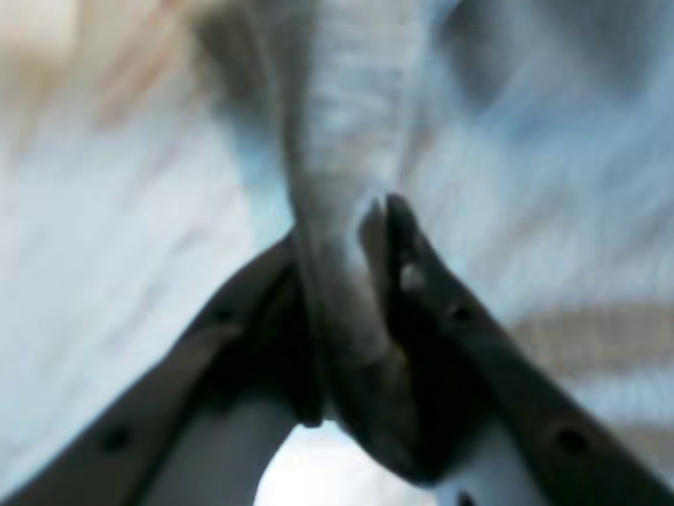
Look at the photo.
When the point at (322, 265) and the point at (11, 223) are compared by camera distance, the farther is the point at (11, 223).
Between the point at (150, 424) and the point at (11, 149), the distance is 0.17 metres.
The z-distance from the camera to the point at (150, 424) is 0.07 metres.
